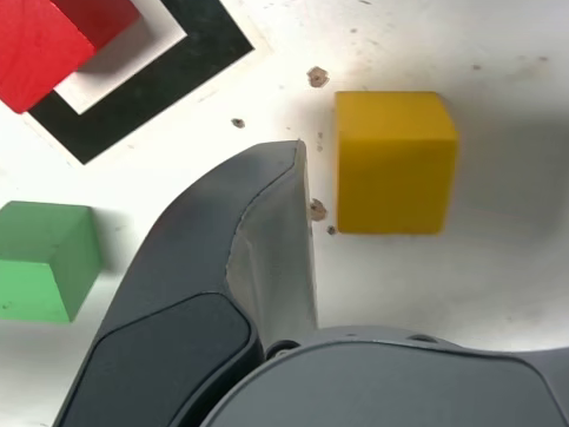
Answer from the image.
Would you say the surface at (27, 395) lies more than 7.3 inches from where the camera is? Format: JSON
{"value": true}
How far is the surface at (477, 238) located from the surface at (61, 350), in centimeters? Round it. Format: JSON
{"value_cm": 26}
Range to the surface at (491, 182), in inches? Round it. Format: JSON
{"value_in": 8}
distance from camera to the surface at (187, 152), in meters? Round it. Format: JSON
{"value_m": 0.20}
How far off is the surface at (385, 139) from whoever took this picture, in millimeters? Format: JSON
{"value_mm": 145}
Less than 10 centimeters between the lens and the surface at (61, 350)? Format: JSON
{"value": false}
